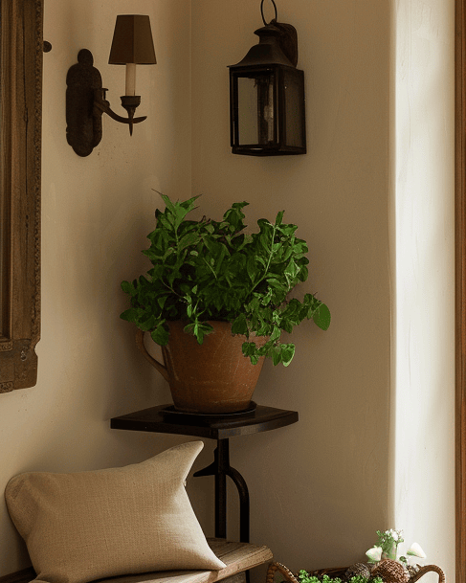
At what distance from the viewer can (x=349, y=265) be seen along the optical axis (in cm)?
330

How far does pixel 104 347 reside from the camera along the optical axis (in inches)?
129

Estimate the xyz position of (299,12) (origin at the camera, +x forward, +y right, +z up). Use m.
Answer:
(3.37, 0.20, 0.81)

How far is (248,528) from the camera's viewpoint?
334cm

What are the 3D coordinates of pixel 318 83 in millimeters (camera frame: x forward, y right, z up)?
(3332, 247, 600)

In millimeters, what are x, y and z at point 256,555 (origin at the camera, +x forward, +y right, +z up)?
(3142, 66, -726)

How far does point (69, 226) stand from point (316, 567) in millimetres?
1223

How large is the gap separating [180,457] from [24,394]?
17.4 inches

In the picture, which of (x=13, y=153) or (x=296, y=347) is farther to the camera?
(x=296, y=347)

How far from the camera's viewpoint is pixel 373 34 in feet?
10.6

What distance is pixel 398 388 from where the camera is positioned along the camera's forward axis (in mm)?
3233

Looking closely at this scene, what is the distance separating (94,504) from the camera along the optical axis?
9.40 ft

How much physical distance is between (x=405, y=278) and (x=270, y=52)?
74cm

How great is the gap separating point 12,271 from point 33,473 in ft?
1.73

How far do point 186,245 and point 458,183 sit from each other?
3.02 feet

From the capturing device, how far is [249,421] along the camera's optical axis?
3.14 metres

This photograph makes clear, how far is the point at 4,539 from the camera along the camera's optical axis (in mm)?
2929

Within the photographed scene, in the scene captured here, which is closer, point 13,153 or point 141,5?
point 13,153

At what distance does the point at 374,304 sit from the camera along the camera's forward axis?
3248mm

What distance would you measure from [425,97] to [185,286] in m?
0.92
